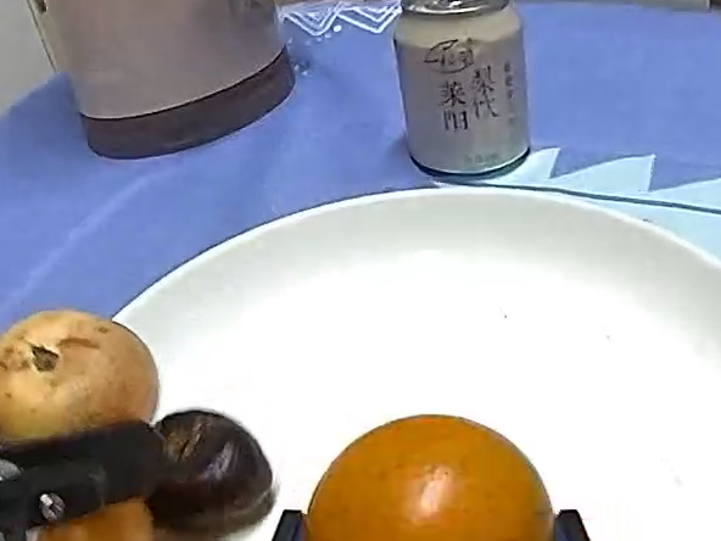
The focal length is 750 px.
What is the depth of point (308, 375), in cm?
27.6
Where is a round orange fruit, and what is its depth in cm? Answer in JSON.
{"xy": [428, 526], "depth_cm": 10.2}
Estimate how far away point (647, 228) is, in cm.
27.1
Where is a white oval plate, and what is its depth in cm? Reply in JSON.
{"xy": [671, 406], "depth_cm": 24.4}
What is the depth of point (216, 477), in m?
0.215
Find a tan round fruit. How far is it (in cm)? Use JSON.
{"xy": [62, 373], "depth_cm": 15.9}
